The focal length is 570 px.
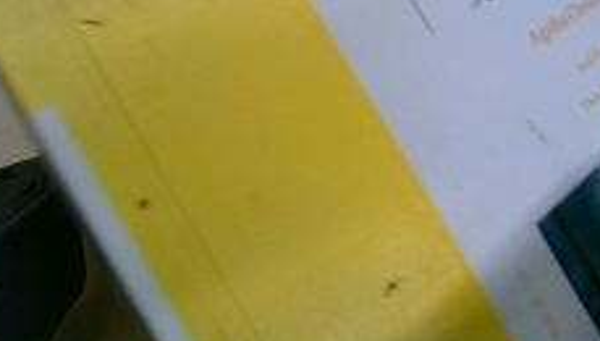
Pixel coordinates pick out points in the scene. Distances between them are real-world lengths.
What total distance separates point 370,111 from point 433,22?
0.020 metres

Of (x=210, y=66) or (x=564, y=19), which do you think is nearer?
(x=210, y=66)

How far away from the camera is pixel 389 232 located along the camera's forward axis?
2.99 inches

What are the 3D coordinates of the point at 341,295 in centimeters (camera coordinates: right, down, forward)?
(0.5, 1.5, 7.1)

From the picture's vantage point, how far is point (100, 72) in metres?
0.065

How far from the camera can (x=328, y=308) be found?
2.76 inches

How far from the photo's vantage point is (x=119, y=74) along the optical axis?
0.065m

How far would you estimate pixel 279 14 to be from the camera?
0.076 m

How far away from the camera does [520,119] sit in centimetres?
9.0

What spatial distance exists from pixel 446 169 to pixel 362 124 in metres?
0.015

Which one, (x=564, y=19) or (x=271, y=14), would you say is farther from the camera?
(x=564, y=19)

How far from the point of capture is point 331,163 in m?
0.074

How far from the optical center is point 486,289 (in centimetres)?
8.1

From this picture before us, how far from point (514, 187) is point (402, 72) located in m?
0.025

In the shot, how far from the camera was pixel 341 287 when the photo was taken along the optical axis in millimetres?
71

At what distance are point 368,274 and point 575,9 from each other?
6.7cm

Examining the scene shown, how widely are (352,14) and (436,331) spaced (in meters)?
0.045

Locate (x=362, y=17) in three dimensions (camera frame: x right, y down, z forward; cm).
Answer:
(0.9, -2.2, 8.1)

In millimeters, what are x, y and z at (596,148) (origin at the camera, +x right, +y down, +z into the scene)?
(51, -4, 97)

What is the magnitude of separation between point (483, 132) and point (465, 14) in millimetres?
20
